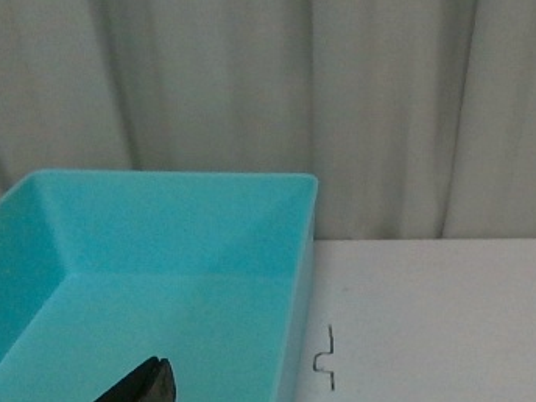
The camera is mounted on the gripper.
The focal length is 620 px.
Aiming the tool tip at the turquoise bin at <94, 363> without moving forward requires 20.3 cm left and 24.3 cm down.
